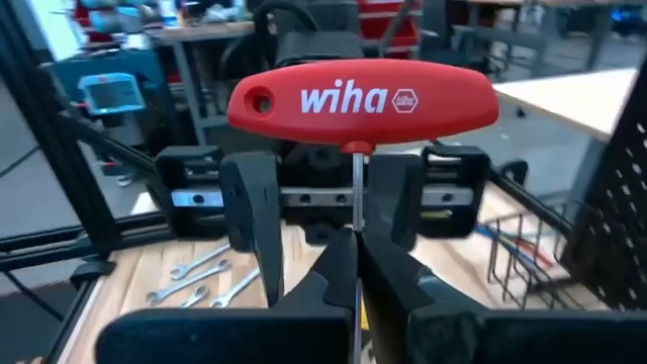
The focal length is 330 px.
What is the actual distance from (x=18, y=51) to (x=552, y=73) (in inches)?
163.73

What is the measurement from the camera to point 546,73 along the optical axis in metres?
3.36

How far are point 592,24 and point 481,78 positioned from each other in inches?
181.66

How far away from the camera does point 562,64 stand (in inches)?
133.95

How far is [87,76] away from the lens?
1.94m

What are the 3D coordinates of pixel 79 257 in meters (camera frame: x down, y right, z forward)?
(0.120, -0.401, 0.530)

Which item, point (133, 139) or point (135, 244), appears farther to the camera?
point (133, 139)

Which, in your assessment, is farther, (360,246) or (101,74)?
(101,74)

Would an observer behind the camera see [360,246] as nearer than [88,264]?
Yes

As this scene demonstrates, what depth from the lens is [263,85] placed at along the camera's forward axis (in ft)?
0.30

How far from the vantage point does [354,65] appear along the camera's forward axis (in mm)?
90

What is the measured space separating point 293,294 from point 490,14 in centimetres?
442.3

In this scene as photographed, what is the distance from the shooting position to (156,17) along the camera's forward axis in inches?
82.73

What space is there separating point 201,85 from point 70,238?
2.33 meters

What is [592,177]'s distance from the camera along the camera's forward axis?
37.5 cm

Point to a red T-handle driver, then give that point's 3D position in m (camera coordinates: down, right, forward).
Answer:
[361, 99], at (-0.023, 0.010, 0.091)

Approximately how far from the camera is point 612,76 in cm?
138.1

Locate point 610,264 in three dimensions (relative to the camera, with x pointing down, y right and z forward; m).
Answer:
(0.091, 0.324, 0.368)
